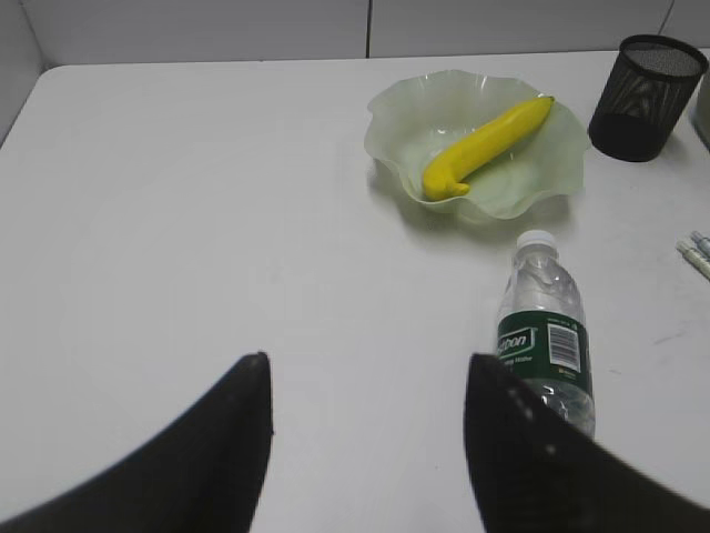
1. If a plan requires the banana to be right of the gripper in the camera view, is that requirement met?
yes
2. If a sensor reports each object's distance from the lens in meters, which reading would be higher, the banana or the bottle at x=544, y=344?
the banana
3. Turning the image 90 degrees clockwise, in which half would the bottle at x=544, y=344 land, top or bottom?
bottom
